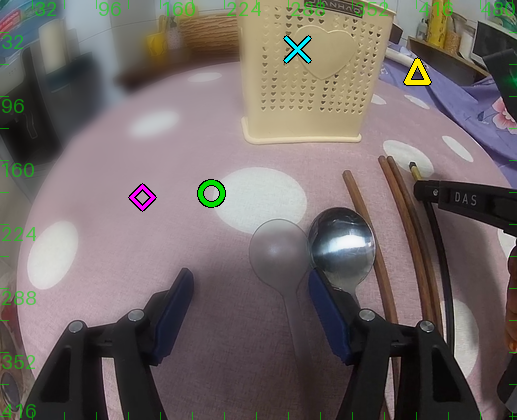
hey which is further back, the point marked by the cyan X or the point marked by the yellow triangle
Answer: Looks like the point marked by the yellow triangle.
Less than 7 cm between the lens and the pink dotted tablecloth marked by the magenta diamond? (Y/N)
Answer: N.
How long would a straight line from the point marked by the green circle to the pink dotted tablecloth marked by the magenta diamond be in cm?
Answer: approx 6 cm
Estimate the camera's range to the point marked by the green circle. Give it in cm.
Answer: Somewhere near 17 cm.
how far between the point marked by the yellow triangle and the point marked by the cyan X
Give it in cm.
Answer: Estimated: 63 cm.
